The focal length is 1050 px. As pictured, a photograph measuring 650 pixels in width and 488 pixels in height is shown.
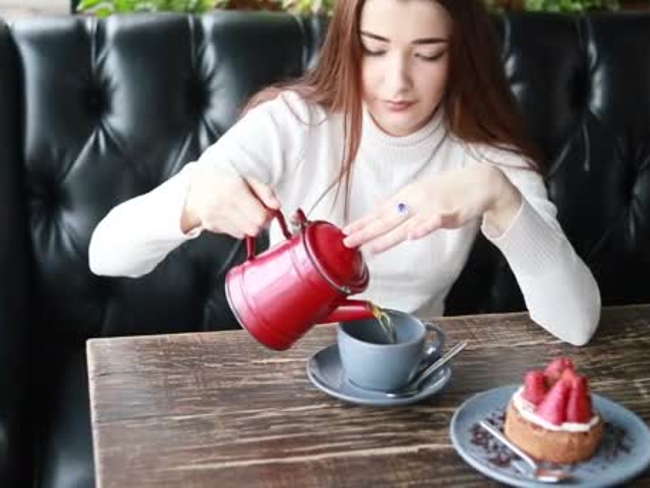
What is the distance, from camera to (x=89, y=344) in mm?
1217

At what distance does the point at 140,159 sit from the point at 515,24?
65cm

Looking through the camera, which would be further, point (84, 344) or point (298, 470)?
point (84, 344)

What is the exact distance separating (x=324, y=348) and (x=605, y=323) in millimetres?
386

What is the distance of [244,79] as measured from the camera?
166 centimetres

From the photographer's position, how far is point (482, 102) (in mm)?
1504

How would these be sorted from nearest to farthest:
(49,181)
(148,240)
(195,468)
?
(195,468)
(148,240)
(49,181)

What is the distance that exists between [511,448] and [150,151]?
89cm

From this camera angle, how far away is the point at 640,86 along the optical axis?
1.79m

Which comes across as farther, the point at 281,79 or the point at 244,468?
the point at 281,79

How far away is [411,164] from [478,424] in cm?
57

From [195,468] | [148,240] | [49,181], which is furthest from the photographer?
[49,181]

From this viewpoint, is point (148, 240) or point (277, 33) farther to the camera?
point (277, 33)

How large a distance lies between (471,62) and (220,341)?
1.75 feet

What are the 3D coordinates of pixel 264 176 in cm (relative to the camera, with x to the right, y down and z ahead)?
(-9, -10, 148)

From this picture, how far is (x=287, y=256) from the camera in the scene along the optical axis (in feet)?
3.31

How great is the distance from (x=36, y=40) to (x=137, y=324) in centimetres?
48

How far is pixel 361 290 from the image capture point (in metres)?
1.02

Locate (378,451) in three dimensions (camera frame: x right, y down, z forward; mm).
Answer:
(50, 193, 978)

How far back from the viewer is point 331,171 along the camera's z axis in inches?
59.3

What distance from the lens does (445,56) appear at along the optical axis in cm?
139

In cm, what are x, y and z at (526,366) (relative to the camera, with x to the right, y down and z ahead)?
(23, 14, 119)

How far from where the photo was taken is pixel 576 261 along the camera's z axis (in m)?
1.30
